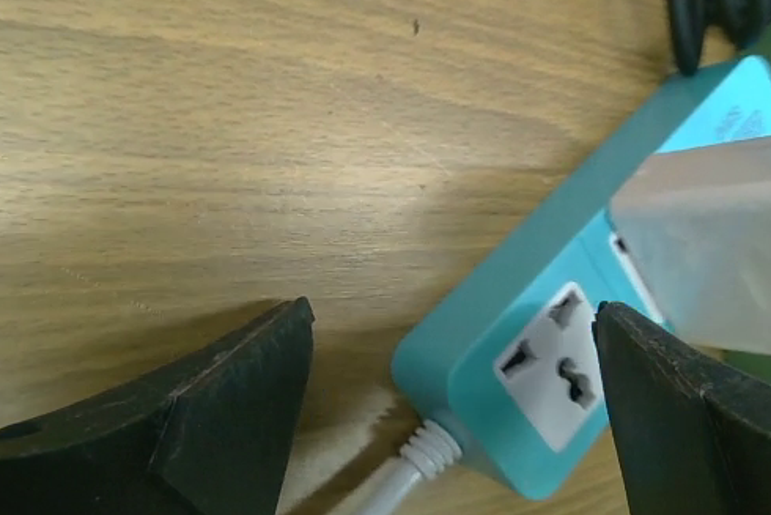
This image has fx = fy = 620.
Suppose a robot must pull the free socket, not push it, so it ends up further off-centre in the image. Which side of the free socket should the gripper hold, right or left?
[a] right
[b] left
a
Rotate the picture 90 degrees anticlockwise: which edge, bottom or top, is the teal strip now closer to?
[a] bottom
[b] top
b
In a mirror-image copy of this photo, is the teal strip to the right or left of the white adapter?
[a] left
[b] right
b
Which direction, right or left as seen in the image, should the free socket be nudged to get it farther from the white adapter?
[a] right
[b] left
b
Suppose a haze effect is added that grows stronger toward the bottom of the picture; which of the free socket or the teal strip looks hazier?
[a] the free socket
[b] the teal strip
a
